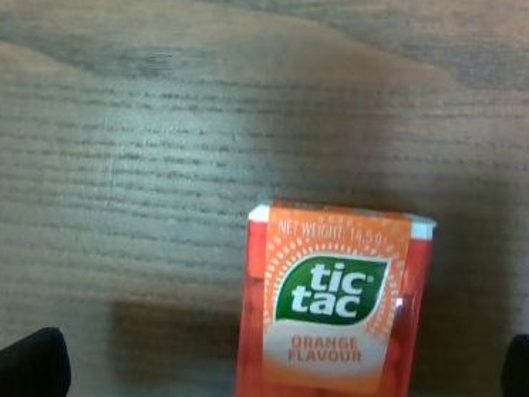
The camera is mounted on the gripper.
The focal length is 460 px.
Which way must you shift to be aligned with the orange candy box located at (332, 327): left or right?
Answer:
To center on the orange candy box located at (332, 327), the arm must translate right.
